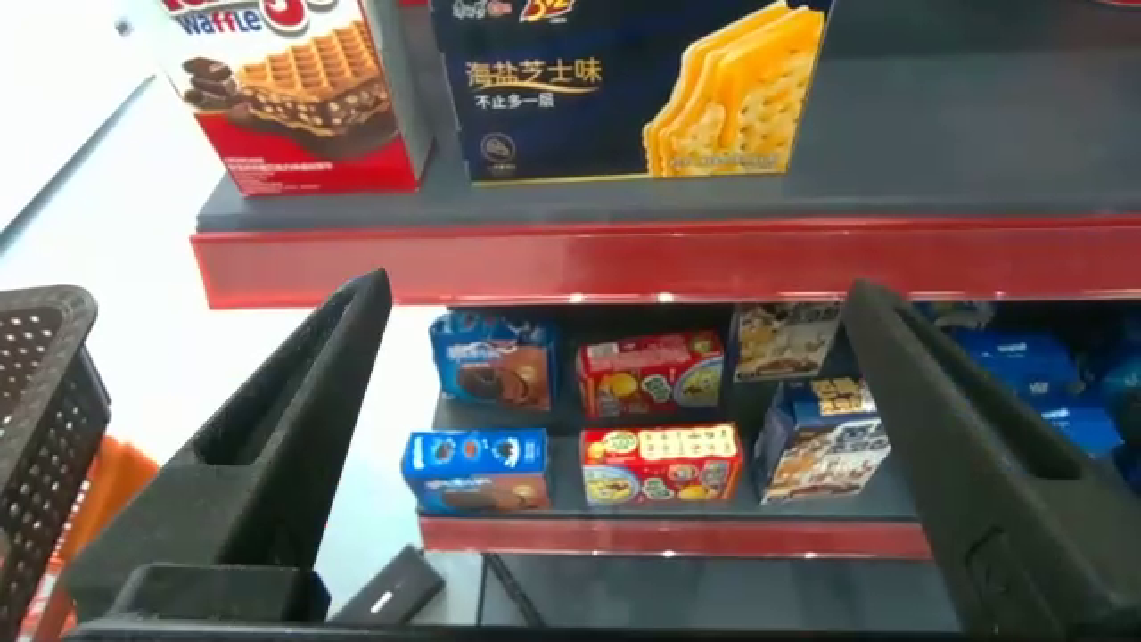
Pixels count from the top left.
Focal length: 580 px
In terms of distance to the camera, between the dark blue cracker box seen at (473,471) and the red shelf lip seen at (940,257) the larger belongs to the dark blue cracker box.
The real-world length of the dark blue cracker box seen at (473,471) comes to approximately 5 in.
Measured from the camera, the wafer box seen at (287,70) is 9 in away.
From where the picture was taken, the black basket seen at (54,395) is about 12 in away.
